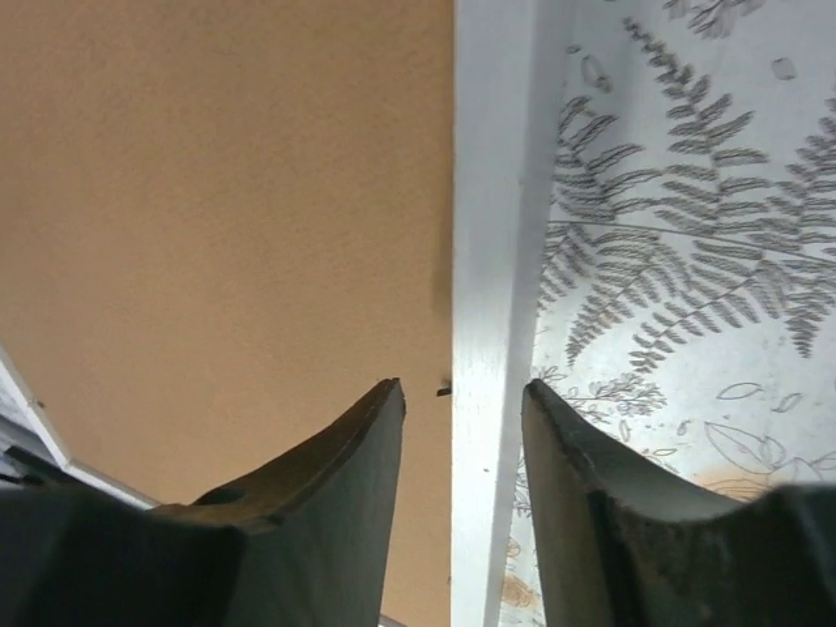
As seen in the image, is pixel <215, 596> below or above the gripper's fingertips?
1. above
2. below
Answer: 2. below
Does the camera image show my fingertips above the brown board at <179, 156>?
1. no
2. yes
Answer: 1. no
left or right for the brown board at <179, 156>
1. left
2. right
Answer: 1. left
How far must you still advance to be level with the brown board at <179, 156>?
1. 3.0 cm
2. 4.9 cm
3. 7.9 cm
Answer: 3. 7.9 cm
